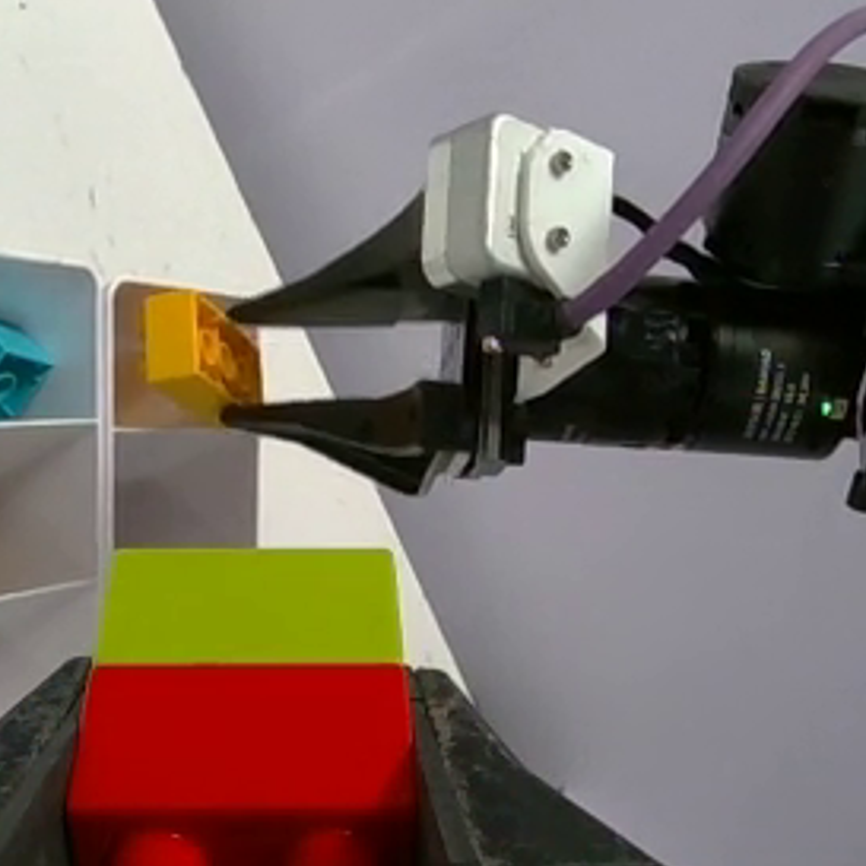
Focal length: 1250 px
Measured from the camera, the farther of the lime green lego seen at <182, 604> and the red lego seen at <239, 804> is the lime green lego.
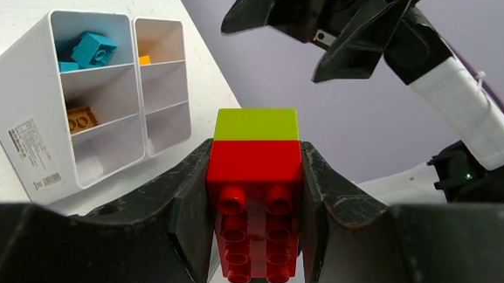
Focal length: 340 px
Measured from the camera, the farther of the red lego seen at <255, 176> and the cyan lego seen at <94, 51> is the cyan lego.
